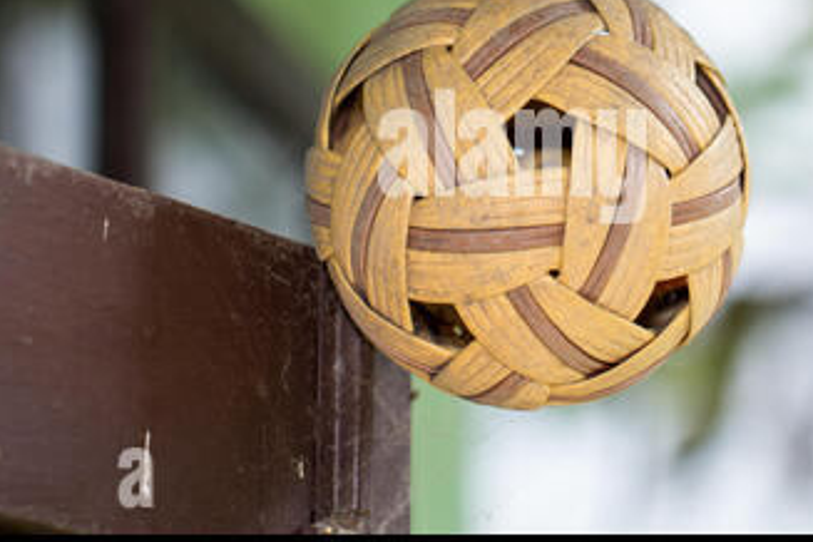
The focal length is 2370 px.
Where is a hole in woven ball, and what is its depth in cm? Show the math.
Location: (540, 135)
Edges: (508, 120), (573, 147)
Span in pixels = √((573 − 508)² + (147 − 120)²) = 70 px
Physical span ≈ 2.1 cm
Distance = focal length × physical span ÷ span in pixels = 2370 × 2.1 ÷ 70 = 71.1 cm
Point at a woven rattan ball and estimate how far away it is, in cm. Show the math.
Location: (530, 187)
Edges: (371, 33), (684, 341)
Span in pixels = √((684 − 371)² + (341 − 33)²) = 439 px
Physical span ≈ 13.3 cm
Distance = focal length × physical span ÷ span in pixels = 2370 × 13.3 ÷ 439 = 71.8 cm
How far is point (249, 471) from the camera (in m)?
0.770
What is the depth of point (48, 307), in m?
0.692
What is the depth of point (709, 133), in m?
0.730
